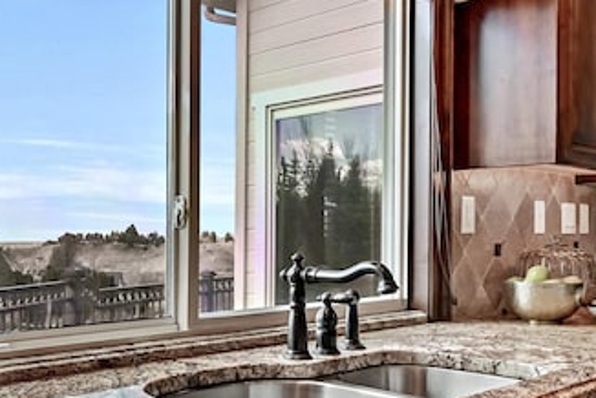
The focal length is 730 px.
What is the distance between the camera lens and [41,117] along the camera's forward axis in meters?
1.55

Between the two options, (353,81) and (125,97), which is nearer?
(125,97)

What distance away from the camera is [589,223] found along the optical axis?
330 cm

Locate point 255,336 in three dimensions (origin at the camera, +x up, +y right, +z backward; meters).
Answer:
(-0.35, -0.11, -1.84)

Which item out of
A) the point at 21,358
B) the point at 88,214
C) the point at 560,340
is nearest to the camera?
the point at 21,358

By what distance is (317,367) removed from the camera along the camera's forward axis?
1639 millimetres

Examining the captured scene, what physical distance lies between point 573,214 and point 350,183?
1.08 m

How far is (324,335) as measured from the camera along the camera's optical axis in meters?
1.76

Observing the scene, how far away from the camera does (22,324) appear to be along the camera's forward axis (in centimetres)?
147

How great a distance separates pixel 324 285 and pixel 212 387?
2.90 feet

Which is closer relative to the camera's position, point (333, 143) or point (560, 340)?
point (560, 340)

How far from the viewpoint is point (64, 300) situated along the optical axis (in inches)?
61.7

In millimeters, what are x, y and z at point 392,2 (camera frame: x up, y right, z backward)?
(650, 303, -2578)

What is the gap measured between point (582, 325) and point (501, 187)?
0.55m

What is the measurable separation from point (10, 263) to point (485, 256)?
1.73 m

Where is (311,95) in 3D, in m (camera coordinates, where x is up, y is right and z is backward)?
(0.37, 0.04, -2.75)

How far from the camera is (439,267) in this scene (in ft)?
8.11

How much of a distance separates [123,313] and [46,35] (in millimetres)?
652

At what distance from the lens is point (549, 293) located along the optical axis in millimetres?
2532

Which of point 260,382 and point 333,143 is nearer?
point 260,382

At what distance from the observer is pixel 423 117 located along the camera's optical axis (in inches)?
98.0

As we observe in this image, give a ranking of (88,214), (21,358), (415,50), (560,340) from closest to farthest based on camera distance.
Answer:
(21,358), (88,214), (560,340), (415,50)

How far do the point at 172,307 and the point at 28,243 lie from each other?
398 mm
